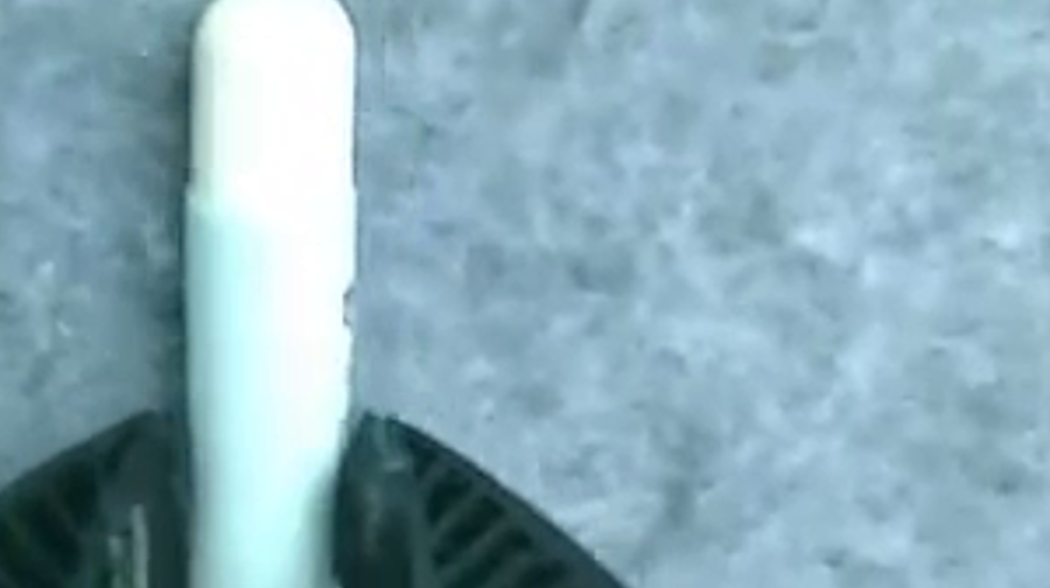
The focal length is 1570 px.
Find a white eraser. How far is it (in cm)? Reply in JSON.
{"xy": [278, 54], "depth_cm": 11.0}
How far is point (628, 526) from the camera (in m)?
0.124
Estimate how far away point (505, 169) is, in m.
0.116
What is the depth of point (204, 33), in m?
0.111
